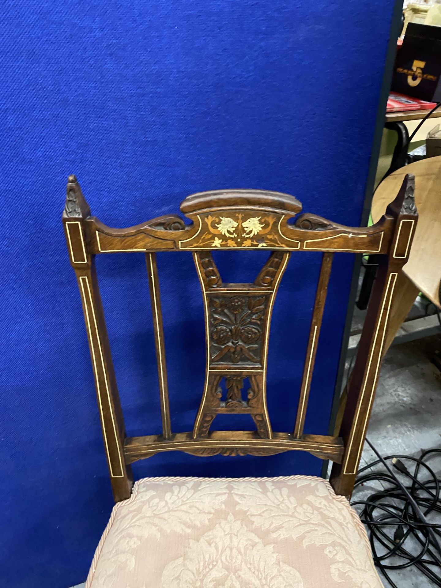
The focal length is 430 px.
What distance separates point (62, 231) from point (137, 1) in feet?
1.20

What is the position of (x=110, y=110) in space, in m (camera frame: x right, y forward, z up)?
(-0.17, 0.66, 0.28)

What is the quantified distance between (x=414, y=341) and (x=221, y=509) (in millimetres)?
1501

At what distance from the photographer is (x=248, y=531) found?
29.6 inches

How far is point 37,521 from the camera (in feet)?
3.43

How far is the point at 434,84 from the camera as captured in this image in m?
1.11

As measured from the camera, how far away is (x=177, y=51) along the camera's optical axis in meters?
0.64

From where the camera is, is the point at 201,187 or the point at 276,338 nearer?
the point at 201,187

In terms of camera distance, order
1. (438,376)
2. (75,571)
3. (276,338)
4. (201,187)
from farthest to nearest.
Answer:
(438,376)
(75,571)
(276,338)
(201,187)

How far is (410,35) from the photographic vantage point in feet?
3.65

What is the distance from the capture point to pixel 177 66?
25.5 inches

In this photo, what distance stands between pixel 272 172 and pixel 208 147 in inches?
4.8

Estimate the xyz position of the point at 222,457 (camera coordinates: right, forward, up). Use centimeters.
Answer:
(1, 112, -43)

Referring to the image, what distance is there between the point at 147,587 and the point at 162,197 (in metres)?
0.63

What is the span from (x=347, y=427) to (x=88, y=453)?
0.60 m

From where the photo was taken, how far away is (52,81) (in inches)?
24.7

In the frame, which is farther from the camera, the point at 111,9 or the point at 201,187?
the point at 201,187

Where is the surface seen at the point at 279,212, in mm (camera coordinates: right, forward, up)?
(81, 591, 112)

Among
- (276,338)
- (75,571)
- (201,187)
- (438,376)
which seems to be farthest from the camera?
(438,376)

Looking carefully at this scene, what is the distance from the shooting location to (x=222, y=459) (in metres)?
1.13

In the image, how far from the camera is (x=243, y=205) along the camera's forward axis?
59cm

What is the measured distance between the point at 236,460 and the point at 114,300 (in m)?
0.59

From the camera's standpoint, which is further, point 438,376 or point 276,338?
point 438,376
